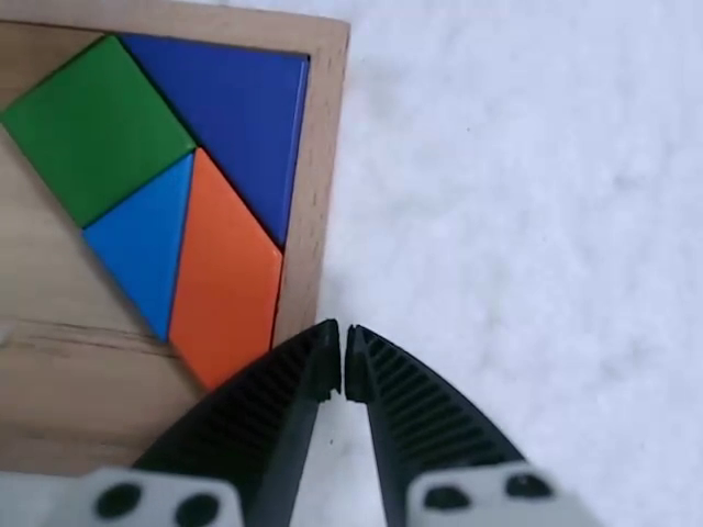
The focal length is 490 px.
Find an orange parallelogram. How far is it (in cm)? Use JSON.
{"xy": [225, 287], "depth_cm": 13.1}
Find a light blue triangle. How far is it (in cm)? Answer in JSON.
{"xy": [137, 247], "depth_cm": 13.1}
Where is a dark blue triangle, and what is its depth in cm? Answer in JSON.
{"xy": [236, 120], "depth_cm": 13.3}
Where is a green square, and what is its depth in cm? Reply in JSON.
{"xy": [93, 126], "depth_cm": 13.2}
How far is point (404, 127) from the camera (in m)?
0.141
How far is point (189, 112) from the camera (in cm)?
13.2
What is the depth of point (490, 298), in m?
0.140
